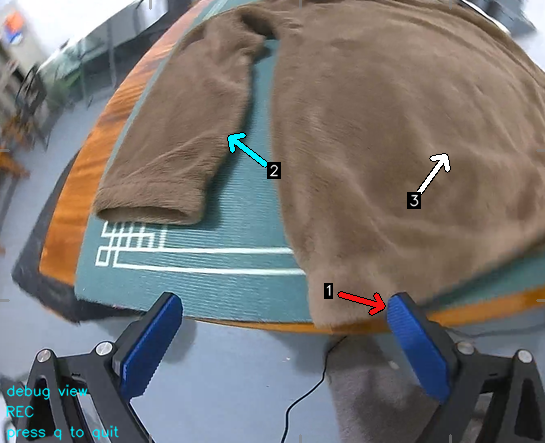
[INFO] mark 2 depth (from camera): 19.6cm.
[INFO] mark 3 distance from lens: 15.8cm.
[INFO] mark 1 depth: 13.2cm.
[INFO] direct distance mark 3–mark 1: 12.6cm.
